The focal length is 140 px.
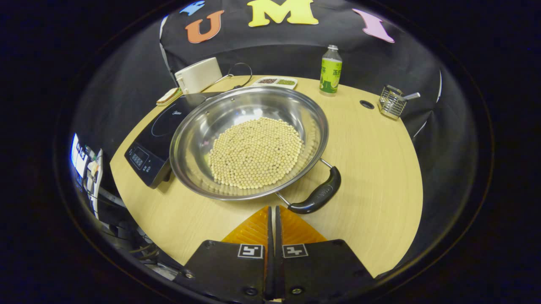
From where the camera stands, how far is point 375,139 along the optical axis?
0.256 metres

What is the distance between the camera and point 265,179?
8.27 inches

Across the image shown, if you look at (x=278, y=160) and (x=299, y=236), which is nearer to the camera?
(x=299, y=236)

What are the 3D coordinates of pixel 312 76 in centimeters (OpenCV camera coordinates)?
(21.6, -48.1, 58.5)

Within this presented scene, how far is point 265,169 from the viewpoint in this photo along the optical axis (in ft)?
0.724

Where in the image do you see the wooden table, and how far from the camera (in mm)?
[372,169], 212 mm

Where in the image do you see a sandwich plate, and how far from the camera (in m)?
(168,96), 0.484 m

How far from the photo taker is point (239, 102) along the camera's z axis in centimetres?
28.8

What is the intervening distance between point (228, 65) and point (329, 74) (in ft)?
2.063

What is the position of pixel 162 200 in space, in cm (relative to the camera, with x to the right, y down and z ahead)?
(-23.4, 10.9, 20.6)

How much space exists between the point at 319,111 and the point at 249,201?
204 millimetres

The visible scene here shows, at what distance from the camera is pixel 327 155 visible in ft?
0.805

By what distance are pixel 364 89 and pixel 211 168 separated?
2.589 feet

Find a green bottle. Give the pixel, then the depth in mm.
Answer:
(330, 71), 307 mm

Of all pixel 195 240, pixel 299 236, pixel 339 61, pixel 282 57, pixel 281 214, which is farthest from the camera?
pixel 282 57

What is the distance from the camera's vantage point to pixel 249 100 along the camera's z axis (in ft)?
0.943

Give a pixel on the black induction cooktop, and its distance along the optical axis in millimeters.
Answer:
(156, 131), 272 millimeters

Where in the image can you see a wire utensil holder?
(391, 101)

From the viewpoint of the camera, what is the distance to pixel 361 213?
16.6 cm

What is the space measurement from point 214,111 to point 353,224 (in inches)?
14.44

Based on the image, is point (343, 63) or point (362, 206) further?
point (343, 63)

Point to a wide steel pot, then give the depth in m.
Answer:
[194, 127], 0.248 m

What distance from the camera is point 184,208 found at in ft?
0.647
